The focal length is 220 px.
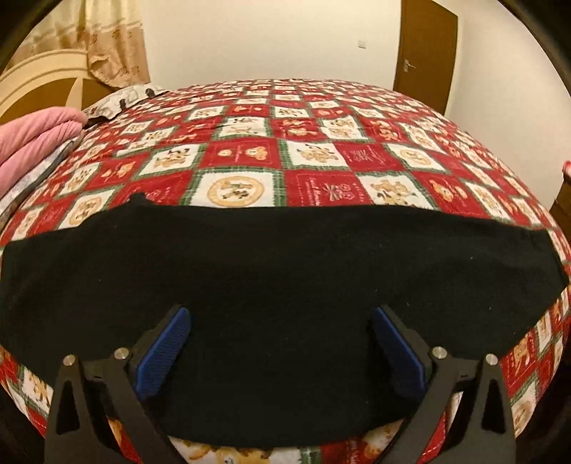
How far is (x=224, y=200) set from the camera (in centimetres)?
18.7

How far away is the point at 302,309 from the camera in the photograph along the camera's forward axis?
0.114 meters

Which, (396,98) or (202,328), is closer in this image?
(202,328)

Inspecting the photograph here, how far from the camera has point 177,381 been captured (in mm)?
85

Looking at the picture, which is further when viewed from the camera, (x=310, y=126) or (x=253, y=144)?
(x=310, y=126)

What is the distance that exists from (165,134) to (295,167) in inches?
11.60

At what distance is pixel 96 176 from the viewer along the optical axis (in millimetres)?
240

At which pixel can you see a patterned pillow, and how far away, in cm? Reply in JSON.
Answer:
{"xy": [121, 102], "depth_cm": 64.5}

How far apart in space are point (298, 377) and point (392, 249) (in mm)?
109

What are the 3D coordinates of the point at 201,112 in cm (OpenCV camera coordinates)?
(-18.5, -31.0, 42.8)

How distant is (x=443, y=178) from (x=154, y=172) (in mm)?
387

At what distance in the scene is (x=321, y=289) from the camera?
0.405ft

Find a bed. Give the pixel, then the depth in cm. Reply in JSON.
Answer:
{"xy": [321, 118], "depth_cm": 40.7}

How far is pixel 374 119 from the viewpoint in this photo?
40.3 centimetres

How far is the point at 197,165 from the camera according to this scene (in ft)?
0.766

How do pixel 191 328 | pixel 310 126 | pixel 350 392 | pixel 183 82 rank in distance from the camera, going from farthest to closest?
1. pixel 183 82
2. pixel 310 126
3. pixel 191 328
4. pixel 350 392

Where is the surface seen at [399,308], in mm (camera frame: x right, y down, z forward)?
(75, 41, 117)

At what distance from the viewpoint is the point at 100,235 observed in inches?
5.33

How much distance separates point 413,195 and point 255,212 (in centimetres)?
17.7
